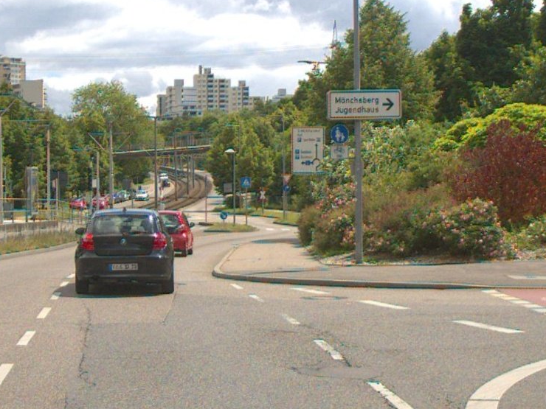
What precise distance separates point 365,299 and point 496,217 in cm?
786

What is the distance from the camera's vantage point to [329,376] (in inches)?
438

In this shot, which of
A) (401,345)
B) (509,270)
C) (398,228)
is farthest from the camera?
(398,228)

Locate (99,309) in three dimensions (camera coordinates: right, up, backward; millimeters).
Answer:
(-2559, -1489, -17420)

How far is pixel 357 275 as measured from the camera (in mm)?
23042

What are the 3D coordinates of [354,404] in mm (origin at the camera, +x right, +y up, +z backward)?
(647, -1527, -9604)

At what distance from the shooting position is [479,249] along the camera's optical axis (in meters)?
26.5

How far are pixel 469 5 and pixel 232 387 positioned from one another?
181 feet

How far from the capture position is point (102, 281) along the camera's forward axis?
19461mm

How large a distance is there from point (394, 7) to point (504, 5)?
11398 mm

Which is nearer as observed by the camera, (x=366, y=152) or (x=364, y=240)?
(x=364, y=240)

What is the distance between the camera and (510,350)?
12.9m

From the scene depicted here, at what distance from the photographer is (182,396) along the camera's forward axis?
9.76 metres

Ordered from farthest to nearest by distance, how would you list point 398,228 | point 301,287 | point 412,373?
point 398,228 > point 301,287 > point 412,373

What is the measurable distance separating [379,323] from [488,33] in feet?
161

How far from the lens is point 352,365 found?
470 inches

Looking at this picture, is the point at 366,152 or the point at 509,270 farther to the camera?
the point at 366,152

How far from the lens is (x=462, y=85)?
203 feet

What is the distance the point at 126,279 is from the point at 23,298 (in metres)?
1.72

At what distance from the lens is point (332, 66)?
54005 millimetres

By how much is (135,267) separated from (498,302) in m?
5.77

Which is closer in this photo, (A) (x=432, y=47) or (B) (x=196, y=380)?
(B) (x=196, y=380)

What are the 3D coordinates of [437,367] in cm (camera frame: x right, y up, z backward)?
(158, -150, -1167)
